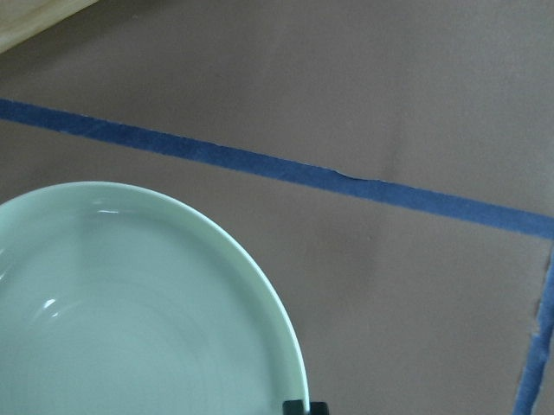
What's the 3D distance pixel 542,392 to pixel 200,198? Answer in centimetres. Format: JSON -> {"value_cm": 17.8}
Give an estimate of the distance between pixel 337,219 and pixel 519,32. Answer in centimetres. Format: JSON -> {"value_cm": 11.8}
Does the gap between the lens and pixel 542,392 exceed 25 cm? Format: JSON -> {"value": false}
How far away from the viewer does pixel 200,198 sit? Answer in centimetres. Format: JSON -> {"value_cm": 18.9}
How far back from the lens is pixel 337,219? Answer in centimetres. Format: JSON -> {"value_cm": 18.5}
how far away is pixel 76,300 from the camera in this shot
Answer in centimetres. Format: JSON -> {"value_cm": 17.7}
